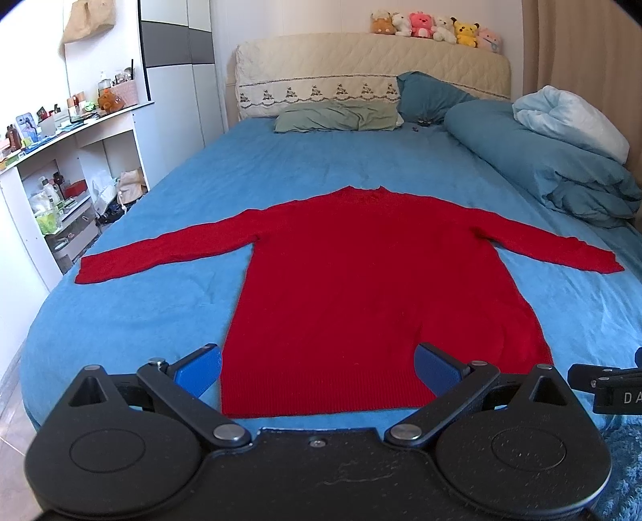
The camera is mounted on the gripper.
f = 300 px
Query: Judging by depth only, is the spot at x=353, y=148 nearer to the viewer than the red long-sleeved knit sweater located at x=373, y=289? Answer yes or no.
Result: No.
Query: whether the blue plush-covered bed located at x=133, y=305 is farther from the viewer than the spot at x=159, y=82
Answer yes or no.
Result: No.
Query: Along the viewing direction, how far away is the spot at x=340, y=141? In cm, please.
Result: Approx. 114.7 cm.
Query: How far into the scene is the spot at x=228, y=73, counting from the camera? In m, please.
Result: Approx. 1.633 m.
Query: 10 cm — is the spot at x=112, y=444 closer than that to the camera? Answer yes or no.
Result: Yes.
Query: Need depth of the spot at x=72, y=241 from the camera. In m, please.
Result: Approx. 0.922 m.
